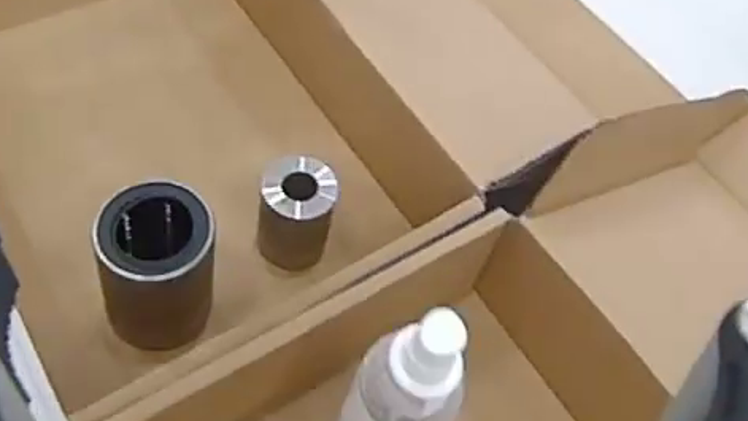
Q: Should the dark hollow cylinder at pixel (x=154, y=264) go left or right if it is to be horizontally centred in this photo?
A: right
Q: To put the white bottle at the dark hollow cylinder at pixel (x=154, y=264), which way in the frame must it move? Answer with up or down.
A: up
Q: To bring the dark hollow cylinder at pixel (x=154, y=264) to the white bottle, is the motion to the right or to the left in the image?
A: right
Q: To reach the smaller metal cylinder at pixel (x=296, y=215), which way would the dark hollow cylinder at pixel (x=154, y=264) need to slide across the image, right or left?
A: right
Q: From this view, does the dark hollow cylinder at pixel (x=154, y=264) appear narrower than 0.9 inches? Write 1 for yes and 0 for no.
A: 0
